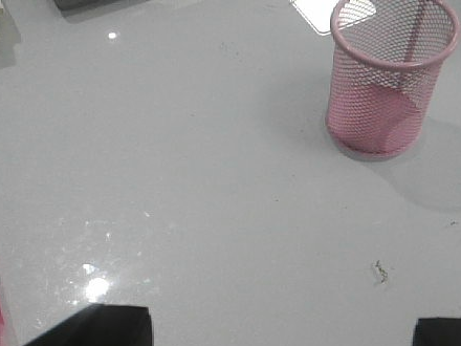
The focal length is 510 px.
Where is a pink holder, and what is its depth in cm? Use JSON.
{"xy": [394, 44], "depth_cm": 40.6}
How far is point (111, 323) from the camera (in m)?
0.10
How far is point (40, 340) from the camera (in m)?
0.09
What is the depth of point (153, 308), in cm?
35.3
